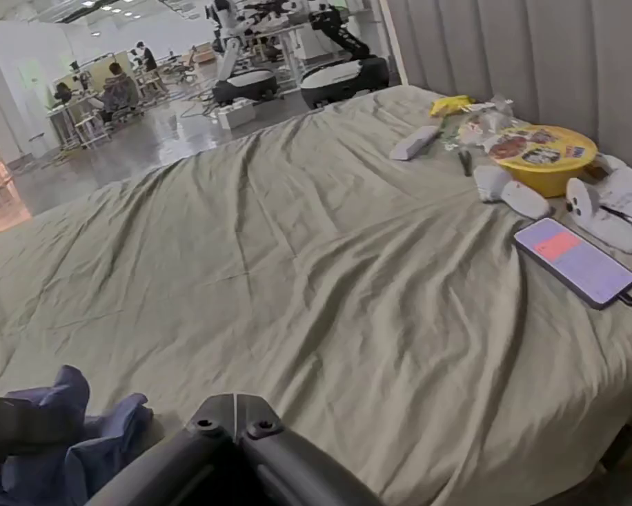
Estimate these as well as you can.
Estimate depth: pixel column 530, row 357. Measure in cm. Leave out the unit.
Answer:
34.2
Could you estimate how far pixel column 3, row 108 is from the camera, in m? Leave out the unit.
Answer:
5.210
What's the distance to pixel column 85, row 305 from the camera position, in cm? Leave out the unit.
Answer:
57.2
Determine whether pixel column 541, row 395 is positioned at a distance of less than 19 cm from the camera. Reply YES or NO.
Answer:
NO
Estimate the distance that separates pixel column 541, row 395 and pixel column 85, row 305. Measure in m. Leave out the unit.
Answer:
0.645
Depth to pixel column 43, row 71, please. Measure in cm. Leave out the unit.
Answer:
580.1
